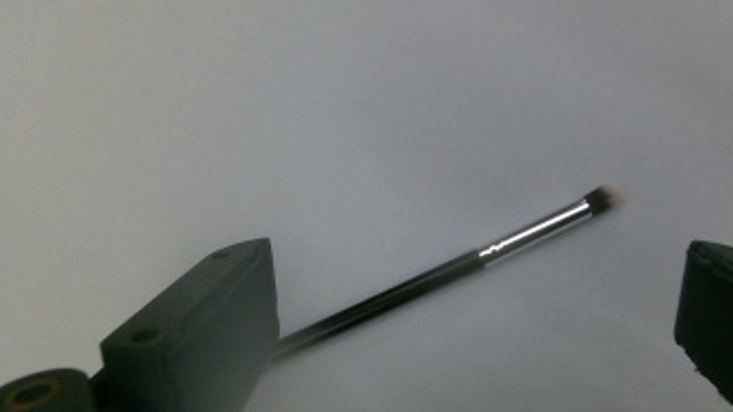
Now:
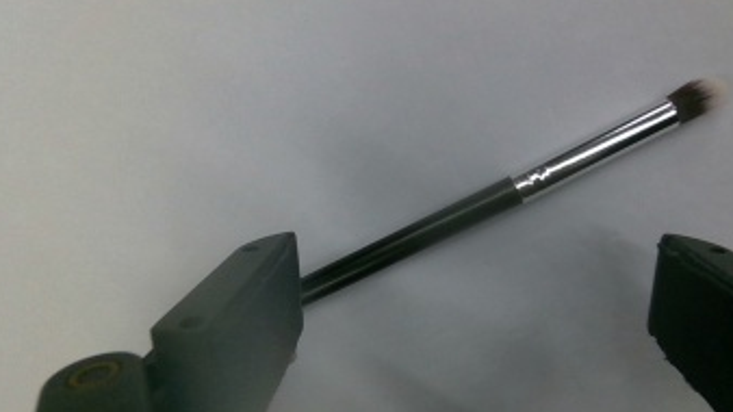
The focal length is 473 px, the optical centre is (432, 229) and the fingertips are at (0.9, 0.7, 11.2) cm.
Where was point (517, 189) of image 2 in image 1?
[479, 257]
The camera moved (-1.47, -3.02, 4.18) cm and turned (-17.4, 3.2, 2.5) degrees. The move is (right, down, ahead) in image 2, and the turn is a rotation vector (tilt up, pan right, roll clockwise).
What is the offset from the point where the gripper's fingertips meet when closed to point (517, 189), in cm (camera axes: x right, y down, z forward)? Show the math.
In image 1: (479, 257)
Lens distortion: small
Corrected for the turn = (479, 257) rotated by (17.4, -3.2, -2.5) degrees = (451, 110)
Parallax in y = 110 - 189 = -79 px
Pixels from centre = 110 - 229 = -119 px
Depth = (focal length * move down - pixels from centre * move ahead) / parallax = (473 * (-3.02) - (-119) * 4.18) / (-79) = (-1428.46 - (-497.42)) / (-79) = -931.04 / (-79) = 11.8 cm
Right of the camera = (x - centre x) * depth / focal length = (517 - 432) * 11.8 / 473 = 2.1 cm
Down from the camera = (y - centre y) * depth / focal length = (189 - 229) * 11.8 / 473 = -1.0 cm
Offset = (right, down, depth) - fingertips = (2.1, -1.0, 11.8) - (0.9, 0.7, 11.2) = (1.2, -1.7, 0.6) cm
Between the fingers? maybe
